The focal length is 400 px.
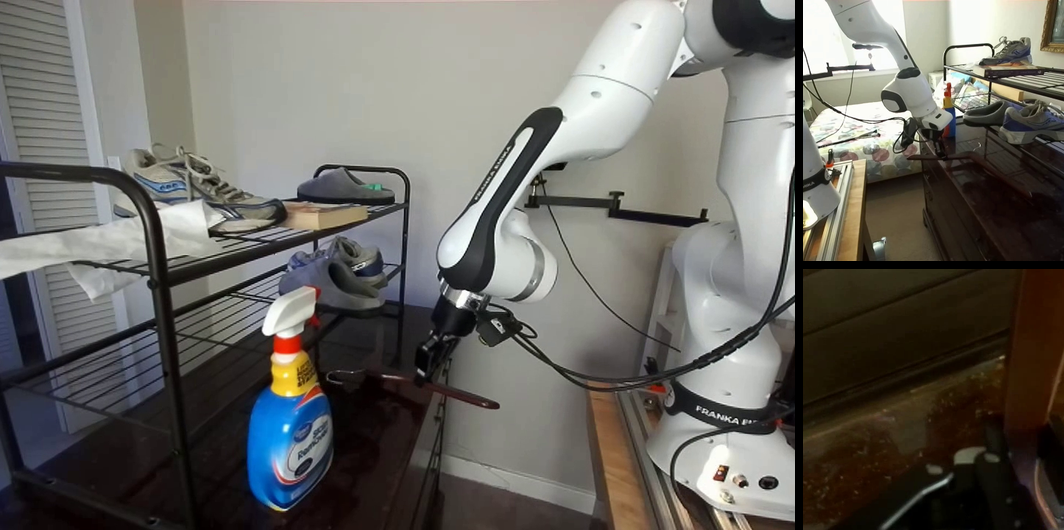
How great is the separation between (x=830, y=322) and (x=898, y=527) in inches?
9.63

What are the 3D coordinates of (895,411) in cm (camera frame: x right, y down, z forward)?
(-1.7, 0.6, 18.8)

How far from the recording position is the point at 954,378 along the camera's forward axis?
18.4cm

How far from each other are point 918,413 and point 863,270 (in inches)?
9.74

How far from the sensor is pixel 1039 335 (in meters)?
0.11

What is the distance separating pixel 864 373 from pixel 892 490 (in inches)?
5.04

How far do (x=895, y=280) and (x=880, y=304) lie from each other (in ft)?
0.14

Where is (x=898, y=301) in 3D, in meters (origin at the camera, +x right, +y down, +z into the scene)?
(-0.026, -0.074, 0.302)

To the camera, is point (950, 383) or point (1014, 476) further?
point (950, 383)

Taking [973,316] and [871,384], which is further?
[973,316]

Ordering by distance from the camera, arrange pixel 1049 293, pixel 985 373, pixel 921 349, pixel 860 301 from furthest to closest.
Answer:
pixel 860 301 → pixel 921 349 → pixel 985 373 → pixel 1049 293

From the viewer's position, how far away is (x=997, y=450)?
0.13 metres

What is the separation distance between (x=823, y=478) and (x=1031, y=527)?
14.2 centimetres

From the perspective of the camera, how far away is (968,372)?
0.18m

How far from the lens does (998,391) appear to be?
190mm

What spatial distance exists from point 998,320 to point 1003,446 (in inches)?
4.12

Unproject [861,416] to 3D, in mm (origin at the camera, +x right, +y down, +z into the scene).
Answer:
(-34, 8, 188)

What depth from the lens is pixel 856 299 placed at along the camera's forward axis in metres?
0.34

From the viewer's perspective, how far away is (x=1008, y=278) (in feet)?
0.87

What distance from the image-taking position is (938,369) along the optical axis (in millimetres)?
195

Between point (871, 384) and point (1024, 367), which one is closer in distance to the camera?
point (1024, 367)

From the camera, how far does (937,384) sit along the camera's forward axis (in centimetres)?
18.5

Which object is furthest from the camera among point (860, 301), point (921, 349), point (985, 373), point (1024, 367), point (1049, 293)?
point (860, 301)
